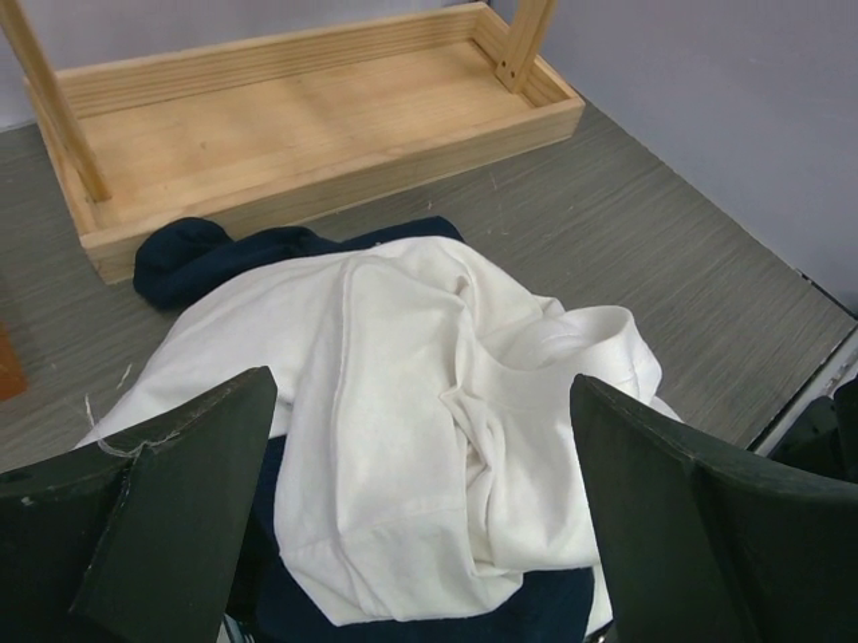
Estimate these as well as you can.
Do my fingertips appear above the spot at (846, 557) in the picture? Yes.
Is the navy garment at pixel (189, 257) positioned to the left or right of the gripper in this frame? That's left.
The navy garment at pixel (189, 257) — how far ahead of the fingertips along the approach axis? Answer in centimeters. Something like 23.8 centimeters.
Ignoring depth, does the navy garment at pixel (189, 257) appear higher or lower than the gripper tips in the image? The navy garment at pixel (189, 257) is higher in the image.
